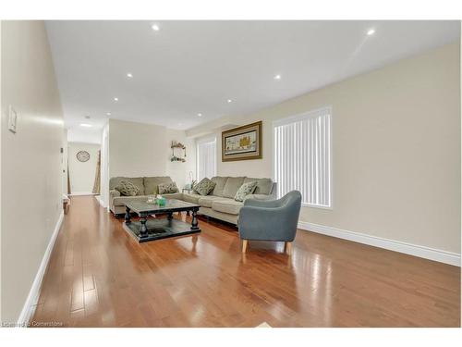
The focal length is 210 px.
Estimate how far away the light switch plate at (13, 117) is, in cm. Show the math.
Endpoints: (13, 107), (12, 133)
Physical span ≈ 14.3 cm
Span in the image = √((13 − 12)² + (133 − 107)²) = 26 px
Distance = focal length × physical span ÷ span in the image = 210 × 14.3 ÷ 26 = 115.5 cm
